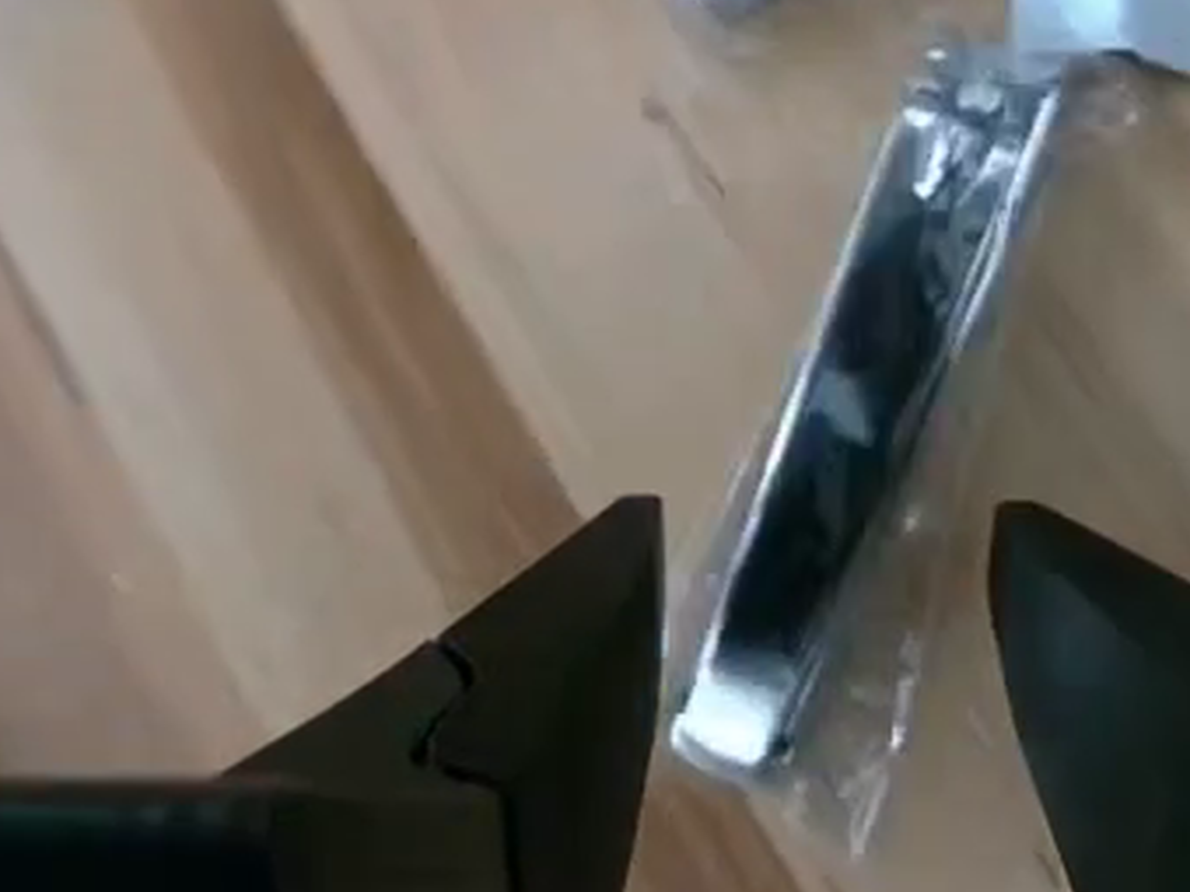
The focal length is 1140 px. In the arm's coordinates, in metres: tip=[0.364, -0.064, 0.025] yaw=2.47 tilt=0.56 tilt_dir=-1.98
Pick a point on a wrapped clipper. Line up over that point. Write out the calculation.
Wrapped clipper: at (866, 400)
Where the gripper would land: (841, 571)
Error right in the picture ≈ 0.003 m
Error up in the picture ≈ 0.017 m
Picture right, in the arm's axes = (cos(yaw), sin(yaw)) = (cos(2.47), sin(2.47)) = (-0.783, 0.622)
Picture up, in the arm's axes = (-sin(yaw), cos(yaw)) = (-0.622, -0.783)
Move = error right · picture right + error up · picture up = 0.003 · (-0.783, 0.622) + 0.017 · (-0.622, -0.783) = (-0.013, -0.011) m
Goal = tip + move = (0.364, -0.064) + (-0.013, -0.011) = (0.351, -0.075) m
Length of the move = √((-0.013)² + (-0.011)²) = 0.017 m
Already lined up (within 0.02 m)? 0.017 < 0.02, so yes
